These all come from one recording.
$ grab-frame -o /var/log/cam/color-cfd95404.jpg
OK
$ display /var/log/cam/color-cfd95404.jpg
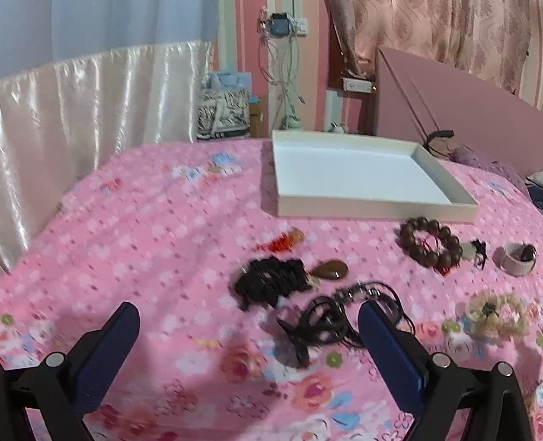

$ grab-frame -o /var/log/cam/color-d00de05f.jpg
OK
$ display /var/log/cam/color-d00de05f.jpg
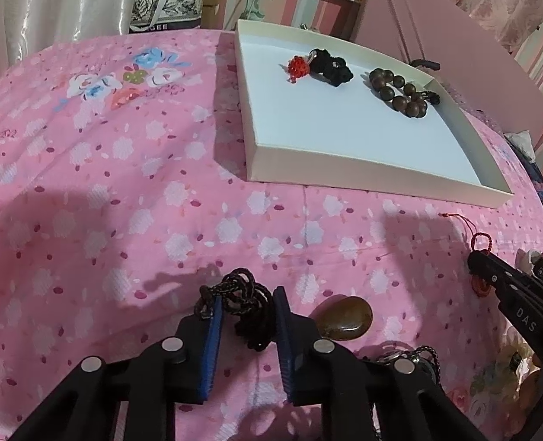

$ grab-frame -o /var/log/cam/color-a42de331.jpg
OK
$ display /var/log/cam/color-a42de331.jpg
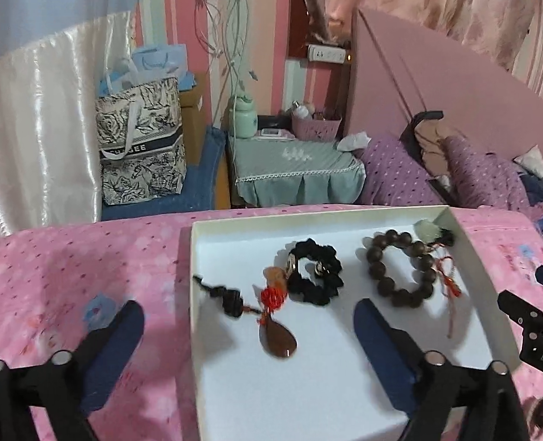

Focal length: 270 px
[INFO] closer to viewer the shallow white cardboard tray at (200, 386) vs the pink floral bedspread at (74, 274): shallow white cardboard tray
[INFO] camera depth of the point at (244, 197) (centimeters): 87
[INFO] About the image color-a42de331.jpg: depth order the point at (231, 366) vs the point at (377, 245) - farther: point at (377, 245)
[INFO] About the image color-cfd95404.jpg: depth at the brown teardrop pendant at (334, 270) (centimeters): 27
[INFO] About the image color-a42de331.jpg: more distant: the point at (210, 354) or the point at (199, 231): point at (199, 231)
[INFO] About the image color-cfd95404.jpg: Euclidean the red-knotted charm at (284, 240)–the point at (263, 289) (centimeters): 9
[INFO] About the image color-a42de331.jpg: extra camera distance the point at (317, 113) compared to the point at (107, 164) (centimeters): 46
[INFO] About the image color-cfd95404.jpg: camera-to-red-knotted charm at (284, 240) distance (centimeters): 30
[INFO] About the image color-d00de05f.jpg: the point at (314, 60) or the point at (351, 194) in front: point at (351, 194)
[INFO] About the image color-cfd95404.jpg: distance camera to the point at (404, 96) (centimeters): 110
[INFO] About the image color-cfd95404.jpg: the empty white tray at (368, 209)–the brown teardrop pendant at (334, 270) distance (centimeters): 11
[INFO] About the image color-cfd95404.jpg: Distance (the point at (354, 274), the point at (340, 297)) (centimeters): 4
